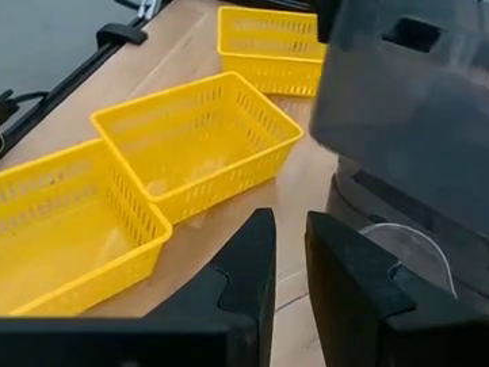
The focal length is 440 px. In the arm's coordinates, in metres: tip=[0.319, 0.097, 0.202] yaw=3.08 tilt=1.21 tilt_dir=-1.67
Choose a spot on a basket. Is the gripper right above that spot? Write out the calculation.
Basket: at (31, 241)
Going straight down, the gripper lands: below the image
Gap right in the image: about -0.160 m
Gap up in the image: about 0.136 m
Image right, in the arm's axes = (cos(yaw), sin(yaw)) = (cos(3.08), sin(3.08)) = (-0.998, 0.062)
Image up, in the arm's axes = (-sin(yaw), cos(yaw)) = (-0.062, -0.998)
Move = gap right * image right + gap up * image up = -0.160 * (-0.998, 0.062) + 0.136 * (-0.062, -0.998) = (0.151, -0.146) m
New position = tip + move = (0.319, 0.097) + (0.151, -0.146) = (0.470, -0.049) m
Distance to move = sqrt(0.151^2 + (-0.146)^2) = 0.210 m
Lined up (within 0.02 m)? 0.210 >= 0.02, so no
